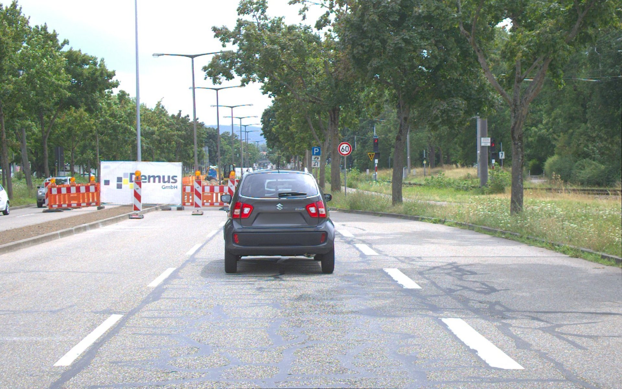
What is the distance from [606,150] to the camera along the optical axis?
260 ft

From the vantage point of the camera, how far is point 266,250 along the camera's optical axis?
15.7 meters

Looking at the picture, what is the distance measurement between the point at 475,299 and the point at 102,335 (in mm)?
5198

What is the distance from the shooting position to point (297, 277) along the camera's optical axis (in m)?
16.4

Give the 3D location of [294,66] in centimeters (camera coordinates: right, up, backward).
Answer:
(-70, 595, -5375)

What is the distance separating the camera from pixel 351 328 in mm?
10963

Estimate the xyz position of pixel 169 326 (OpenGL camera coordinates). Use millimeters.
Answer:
(-1375, -1333, -10937)

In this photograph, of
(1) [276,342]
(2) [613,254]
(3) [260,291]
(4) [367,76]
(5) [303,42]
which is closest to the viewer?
(1) [276,342]

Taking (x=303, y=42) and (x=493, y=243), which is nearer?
(x=493, y=243)

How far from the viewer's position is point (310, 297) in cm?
1356

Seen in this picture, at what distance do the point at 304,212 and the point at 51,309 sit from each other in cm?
449

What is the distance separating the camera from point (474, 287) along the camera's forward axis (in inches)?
595

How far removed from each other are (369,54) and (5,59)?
66.4ft

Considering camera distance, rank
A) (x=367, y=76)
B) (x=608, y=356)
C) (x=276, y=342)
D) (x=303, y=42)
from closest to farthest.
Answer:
(x=608, y=356) → (x=276, y=342) → (x=367, y=76) → (x=303, y=42)

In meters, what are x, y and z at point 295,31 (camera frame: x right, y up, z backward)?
(-0.64, 7.48, -52.52)

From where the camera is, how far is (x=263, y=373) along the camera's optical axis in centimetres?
848

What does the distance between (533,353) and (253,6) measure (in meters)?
43.8

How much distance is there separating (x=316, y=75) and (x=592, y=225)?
4281 cm

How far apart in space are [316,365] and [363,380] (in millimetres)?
675

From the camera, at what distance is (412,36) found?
37.8 meters

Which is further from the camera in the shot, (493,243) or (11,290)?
(493,243)

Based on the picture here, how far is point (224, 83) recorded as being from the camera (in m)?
52.0
